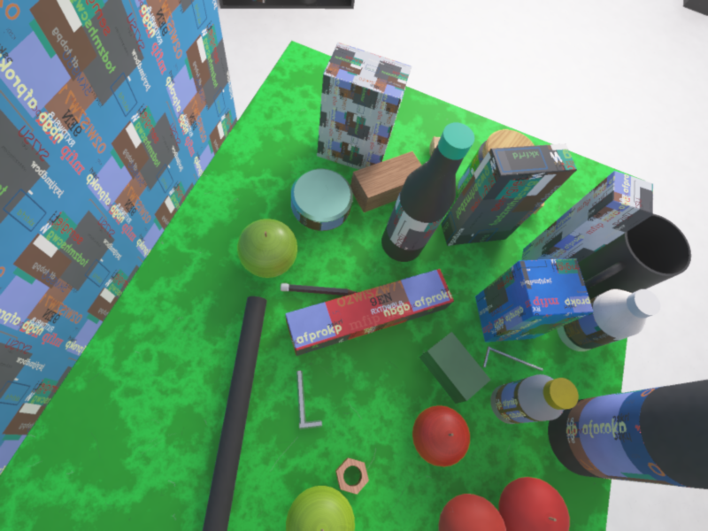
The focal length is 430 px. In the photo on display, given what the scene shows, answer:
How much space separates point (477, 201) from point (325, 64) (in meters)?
0.39

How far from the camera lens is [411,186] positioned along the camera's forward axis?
1.527 feet

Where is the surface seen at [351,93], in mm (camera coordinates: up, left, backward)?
(209, 3, -517)

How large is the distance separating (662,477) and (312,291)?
15.94 inches

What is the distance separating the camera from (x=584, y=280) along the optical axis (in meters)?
0.60

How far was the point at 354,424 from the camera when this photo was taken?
0.51 metres

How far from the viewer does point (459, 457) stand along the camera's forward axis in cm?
46.1

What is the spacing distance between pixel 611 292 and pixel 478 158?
234 mm

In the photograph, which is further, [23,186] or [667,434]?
[23,186]

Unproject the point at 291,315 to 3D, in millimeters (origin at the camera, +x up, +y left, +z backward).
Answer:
(-60, 75, -511)

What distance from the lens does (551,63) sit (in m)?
2.15

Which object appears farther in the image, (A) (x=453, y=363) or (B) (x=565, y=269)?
(A) (x=453, y=363)

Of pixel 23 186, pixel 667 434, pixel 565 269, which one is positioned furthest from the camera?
pixel 23 186

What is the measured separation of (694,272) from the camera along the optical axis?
176.5 centimetres

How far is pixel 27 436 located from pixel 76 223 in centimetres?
30.0

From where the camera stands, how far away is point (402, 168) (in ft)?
2.00

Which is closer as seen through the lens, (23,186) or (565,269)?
(565,269)

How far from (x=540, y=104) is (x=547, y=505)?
2.00m

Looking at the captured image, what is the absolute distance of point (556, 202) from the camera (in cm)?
67.2

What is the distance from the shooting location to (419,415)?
487mm

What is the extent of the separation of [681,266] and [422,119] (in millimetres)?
417

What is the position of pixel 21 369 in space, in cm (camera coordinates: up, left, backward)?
(-15.4, 49.3, -63.3)

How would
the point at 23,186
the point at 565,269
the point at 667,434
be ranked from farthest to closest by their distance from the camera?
the point at 23,186 → the point at 565,269 → the point at 667,434
